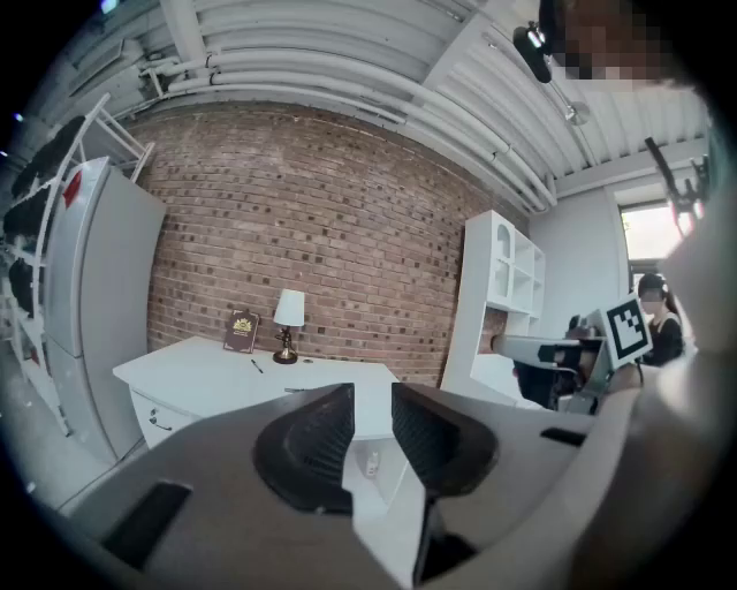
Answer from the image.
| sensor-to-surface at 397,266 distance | 114.0 cm. |
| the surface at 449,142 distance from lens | 108.7 cm. |
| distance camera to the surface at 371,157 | 106.0 cm. |
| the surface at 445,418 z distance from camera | 6.0 cm. |
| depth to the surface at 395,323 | 114.8 cm. |
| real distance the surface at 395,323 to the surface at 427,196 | 99.3 cm. |
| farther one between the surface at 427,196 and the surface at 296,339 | The surface at 427,196. |
